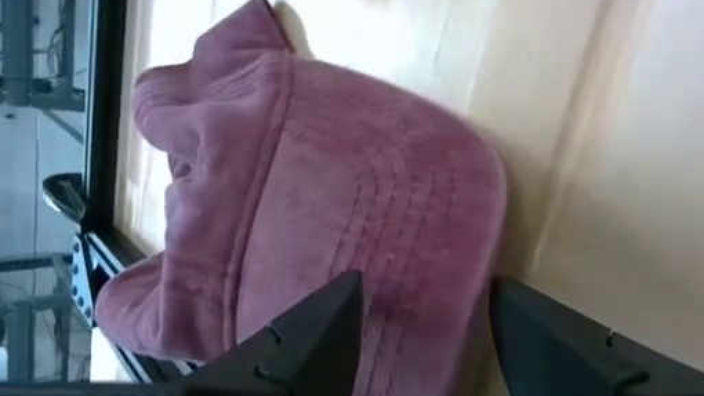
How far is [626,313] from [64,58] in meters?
3.145

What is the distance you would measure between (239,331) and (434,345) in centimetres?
7.0

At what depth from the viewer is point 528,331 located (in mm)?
81

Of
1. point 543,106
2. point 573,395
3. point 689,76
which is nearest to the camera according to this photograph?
point 573,395

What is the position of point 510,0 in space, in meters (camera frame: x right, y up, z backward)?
(0.047, 0.059, -0.133)

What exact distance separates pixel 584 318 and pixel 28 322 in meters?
3.308

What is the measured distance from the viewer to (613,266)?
11.3 cm

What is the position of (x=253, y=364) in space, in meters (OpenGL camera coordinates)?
(-0.014, -0.023, -0.062)

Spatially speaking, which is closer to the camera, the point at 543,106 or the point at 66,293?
the point at 543,106

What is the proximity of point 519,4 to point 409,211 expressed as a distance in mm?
69

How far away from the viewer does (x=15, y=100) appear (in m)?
2.453

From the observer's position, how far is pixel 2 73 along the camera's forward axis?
241.9 centimetres

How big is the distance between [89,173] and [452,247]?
348mm

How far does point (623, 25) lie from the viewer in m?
0.111

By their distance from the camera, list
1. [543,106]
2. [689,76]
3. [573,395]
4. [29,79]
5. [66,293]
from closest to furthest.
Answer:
[573,395], [689,76], [543,106], [29,79], [66,293]

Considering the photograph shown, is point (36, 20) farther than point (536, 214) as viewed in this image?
Yes

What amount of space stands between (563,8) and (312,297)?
0.103 meters

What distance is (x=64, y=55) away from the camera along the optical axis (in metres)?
2.629

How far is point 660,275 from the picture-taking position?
0.346ft

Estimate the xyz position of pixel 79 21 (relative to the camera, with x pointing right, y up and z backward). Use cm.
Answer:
(-153.0, 99.2, -262.8)

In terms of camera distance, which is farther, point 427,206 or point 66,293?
point 66,293

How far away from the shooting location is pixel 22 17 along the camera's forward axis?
7.899ft

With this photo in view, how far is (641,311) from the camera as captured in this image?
109mm
